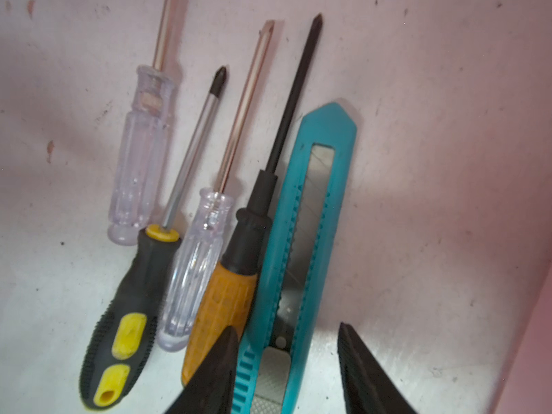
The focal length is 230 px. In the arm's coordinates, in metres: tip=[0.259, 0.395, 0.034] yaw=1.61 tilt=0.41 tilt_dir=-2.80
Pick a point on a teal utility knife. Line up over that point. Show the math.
Teal utility knife: at (275, 344)
Spot straight below the gripper: (285, 320)
Offset right in the image: about -0.004 m
Offset up in the image: about -0.011 m
Image right, in the arm's axes = (cos(yaw), sin(yaw)) = (cos(1.61), sin(1.61)) = (-0.039, 0.999)
Image up, in the arm's axes = (-sin(yaw), cos(yaw)) = (-0.999, -0.039)
Move = offset right * image right + offset up * image up = -0.004 * (-0.039, 0.999) + (-0.011) * (-0.999, -0.039) = (0.011, -0.004) m
Target = tip + move = (0.259, 0.395) + (0.011, -0.004) = (0.270, 0.391) m
Distance to move = sqrt(0.011^2 + (-0.004)^2) = 0.012 m
Already lined up (within 0.02 m)? 0.012 < 0.02, so yes
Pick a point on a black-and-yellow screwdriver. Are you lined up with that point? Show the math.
Black-and-yellow screwdriver: at (123, 335)
Spot straight below the gripper: (285, 320)
Offset right in the image: about -0.070 m
Offset up in the image: about -0.003 m
Image right, in the arm's axes = (cos(yaw), sin(yaw)) = (cos(1.61), sin(1.61)) = (-0.039, 0.999)
Image up, in the arm's axes = (-sin(yaw), cos(yaw)) = (-0.999, -0.039)
Move = offset right * image right + offset up * image up = -0.070 * (-0.039, 0.999) + (-0.003) * (-0.999, -0.039) = (0.006, -0.070) m
Target = tip + move = (0.259, 0.395) + (0.006, -0.070) = (0.265, 0.325) m
Distance to move = sqrt(0.006^2 + (-0.070)^2) = 0.070 m
Lined up (within 0.02 m)? 0.070 >= 0.02, so no
